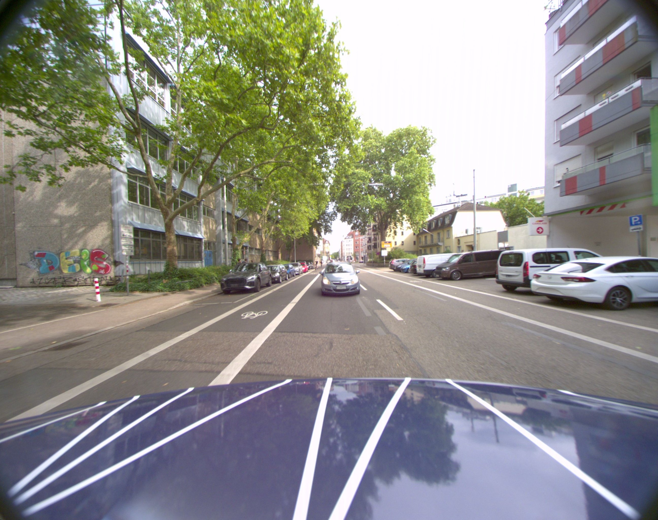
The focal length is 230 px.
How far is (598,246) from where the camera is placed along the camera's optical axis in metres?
15.1

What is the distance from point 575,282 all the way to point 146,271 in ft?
71.7

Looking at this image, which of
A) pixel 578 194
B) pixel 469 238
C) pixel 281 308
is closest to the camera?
pixel 281 308

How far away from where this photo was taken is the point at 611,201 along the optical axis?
1137 centimetres

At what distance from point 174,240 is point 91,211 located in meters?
5.85

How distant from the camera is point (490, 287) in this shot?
12.6 m

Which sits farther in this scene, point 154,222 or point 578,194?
point 154,222

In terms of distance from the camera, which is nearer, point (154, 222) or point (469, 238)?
point (154, 222)

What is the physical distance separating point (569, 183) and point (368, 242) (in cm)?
6493

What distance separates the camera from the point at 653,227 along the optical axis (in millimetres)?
15077

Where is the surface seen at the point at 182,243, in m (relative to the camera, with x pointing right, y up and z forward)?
(-12.93, 1.67, 20.18)

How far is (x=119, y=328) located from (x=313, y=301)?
6151 mm

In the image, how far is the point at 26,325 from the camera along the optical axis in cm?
653

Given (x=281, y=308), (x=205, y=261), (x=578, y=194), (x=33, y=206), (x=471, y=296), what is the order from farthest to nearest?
1. (x=205, y=261)
2. (x=33, y=206)
3. (x=578, y=194)
4. (x=471, y=296)
5. (x=281, y=308)

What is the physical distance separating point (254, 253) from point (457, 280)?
33336 mm

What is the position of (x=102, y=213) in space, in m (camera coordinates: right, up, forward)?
(-13.83, 2.95, 14.00)

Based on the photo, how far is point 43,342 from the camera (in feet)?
18.2

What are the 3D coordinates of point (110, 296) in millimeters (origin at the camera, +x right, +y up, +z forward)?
(-10413, -1611, 10932)

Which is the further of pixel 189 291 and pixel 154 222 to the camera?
pixel 154 222

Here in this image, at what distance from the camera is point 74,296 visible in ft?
36.6

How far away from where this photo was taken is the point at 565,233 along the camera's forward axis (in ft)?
49.7

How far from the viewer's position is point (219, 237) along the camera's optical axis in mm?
27061

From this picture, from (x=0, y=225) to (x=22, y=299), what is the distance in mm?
8260
